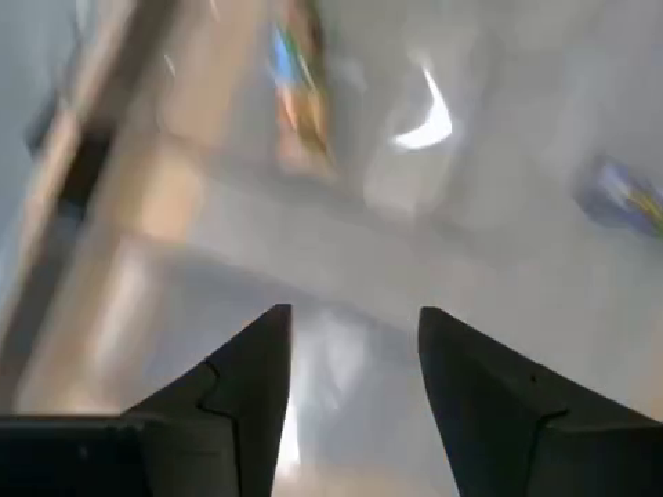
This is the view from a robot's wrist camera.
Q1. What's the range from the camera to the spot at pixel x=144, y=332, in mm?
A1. 323

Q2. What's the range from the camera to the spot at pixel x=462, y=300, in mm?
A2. 333

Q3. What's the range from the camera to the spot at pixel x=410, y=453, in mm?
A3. 336

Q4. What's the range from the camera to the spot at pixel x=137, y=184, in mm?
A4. 318

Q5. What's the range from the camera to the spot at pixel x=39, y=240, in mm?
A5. 311

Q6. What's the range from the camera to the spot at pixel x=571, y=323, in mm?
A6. 337

